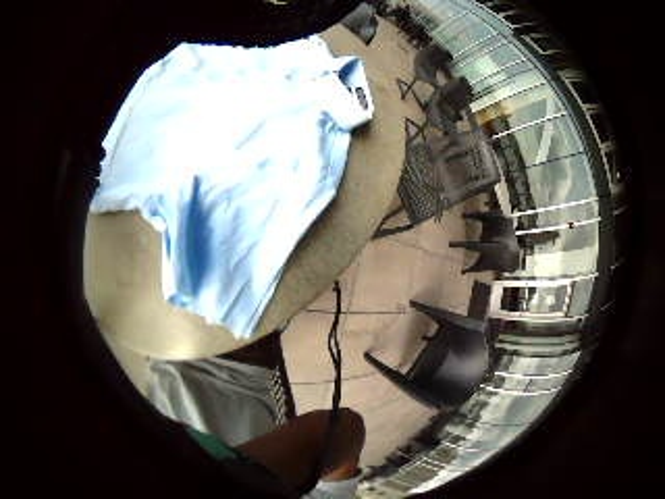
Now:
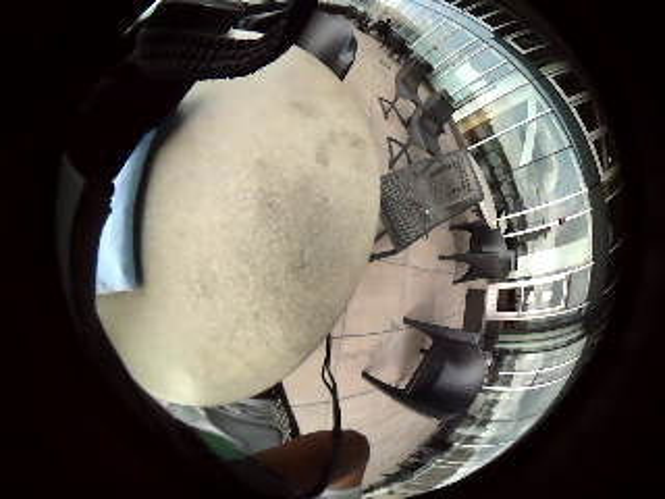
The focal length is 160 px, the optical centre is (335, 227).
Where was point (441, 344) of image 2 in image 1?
[447, 329]
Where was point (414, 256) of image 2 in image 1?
[425, 239]
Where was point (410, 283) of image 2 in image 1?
[419, 266]
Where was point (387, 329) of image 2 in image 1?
[393, 310]
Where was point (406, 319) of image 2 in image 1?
[412, 302]
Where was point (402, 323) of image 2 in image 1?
[407, 306]
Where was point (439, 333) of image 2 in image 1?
[446, 318]
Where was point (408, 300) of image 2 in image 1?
[416, 283]
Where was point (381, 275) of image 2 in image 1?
[391, 253]
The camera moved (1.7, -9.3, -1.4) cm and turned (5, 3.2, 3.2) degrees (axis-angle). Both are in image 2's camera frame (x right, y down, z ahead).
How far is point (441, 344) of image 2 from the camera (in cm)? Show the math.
In image 1: (447, 329)
Lens distortion: too large to triangulate
Estimated depth ≈ 86.8 cm
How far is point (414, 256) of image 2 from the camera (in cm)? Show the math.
In image 1: (425, 239)
Lens distortion: too large to triangulate
Estimated depth ≈ 149.0 cm
